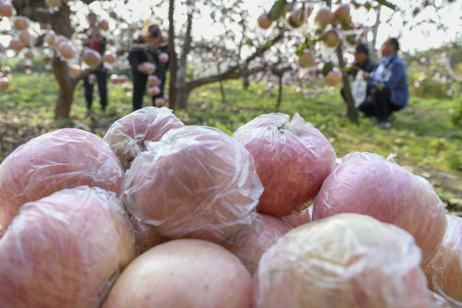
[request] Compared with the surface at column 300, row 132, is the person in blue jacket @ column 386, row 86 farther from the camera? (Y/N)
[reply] Y
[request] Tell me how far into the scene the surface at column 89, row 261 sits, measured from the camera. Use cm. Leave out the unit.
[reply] 140
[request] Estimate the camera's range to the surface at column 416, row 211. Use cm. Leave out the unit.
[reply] 148
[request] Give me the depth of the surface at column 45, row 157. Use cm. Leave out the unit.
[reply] 153
